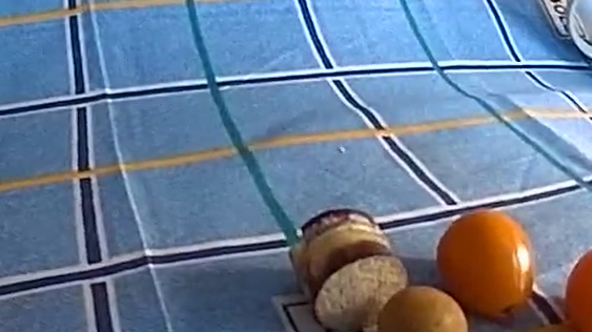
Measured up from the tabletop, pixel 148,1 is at 0.041m.
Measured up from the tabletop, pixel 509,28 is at 0.020m.
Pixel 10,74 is 0.017m above the tabletop.
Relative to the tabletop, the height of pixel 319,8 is 0.031m.
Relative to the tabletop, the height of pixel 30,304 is 0.000m.
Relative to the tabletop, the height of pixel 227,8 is 0.033m.
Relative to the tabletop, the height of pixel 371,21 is 0.023m.
